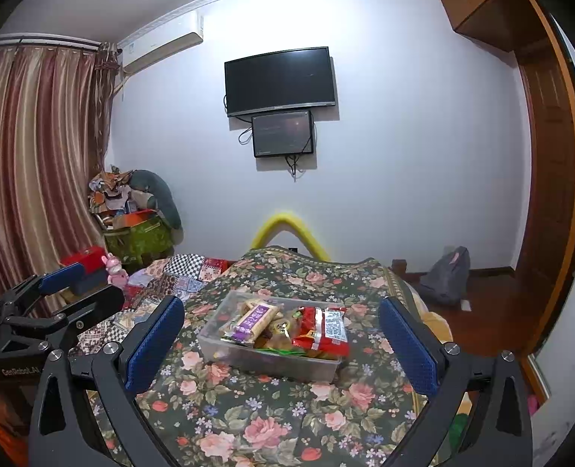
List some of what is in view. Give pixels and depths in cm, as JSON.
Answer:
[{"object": "purple bar", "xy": [255, 320], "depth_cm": 37.7}, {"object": "grey backpack", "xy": [447, 275], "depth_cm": 122.9}]

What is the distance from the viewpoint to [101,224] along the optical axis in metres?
1.444

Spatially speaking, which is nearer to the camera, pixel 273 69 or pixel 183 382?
pixel 183 382

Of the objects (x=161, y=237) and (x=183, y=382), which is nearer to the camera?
(x=183, y=382)

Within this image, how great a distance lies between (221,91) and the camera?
1424 mm

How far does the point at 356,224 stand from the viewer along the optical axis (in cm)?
158.2

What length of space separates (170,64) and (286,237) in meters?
1.779

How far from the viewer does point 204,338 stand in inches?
14.52

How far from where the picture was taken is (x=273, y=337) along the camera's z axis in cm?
36.1

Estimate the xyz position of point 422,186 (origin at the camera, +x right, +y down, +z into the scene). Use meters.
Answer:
(0.939, -0.324, 1.401)

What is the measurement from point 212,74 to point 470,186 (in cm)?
210.5

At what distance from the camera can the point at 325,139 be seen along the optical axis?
4.687ft

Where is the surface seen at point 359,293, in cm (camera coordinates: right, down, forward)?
(21.1, 17.6, 64.6)

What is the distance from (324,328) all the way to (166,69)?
2.169 meters

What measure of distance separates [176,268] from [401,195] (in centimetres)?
147.8

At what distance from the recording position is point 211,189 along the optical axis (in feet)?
5.526

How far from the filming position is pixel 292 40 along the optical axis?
1.213m

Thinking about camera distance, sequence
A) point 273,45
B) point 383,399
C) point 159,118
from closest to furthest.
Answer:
point 383,399
point 273,45
point 159,118
